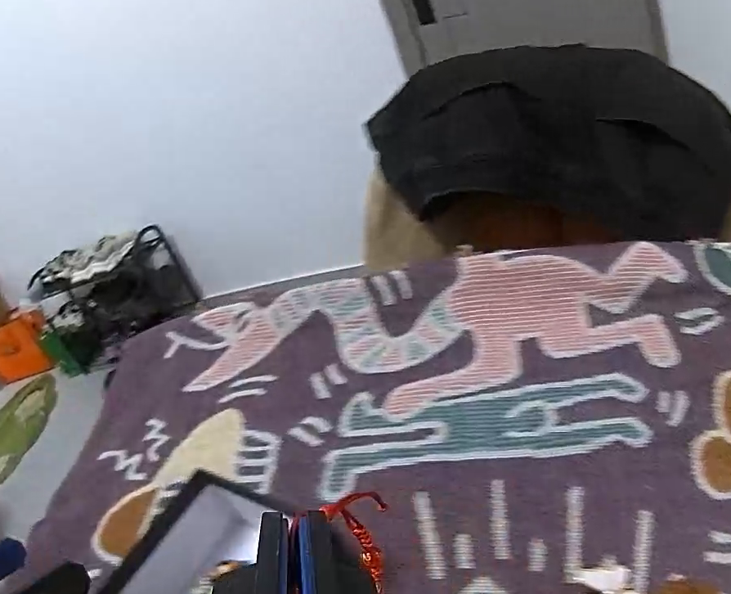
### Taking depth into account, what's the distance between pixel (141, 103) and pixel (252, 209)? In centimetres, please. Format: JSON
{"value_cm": 56}

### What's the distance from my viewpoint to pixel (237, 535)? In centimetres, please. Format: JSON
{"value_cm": 29}

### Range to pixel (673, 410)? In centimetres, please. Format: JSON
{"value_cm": 29}

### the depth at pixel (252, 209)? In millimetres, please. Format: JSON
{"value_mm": 1764}

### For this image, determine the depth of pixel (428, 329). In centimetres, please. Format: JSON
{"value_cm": 42}

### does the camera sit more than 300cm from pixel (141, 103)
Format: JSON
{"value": false}

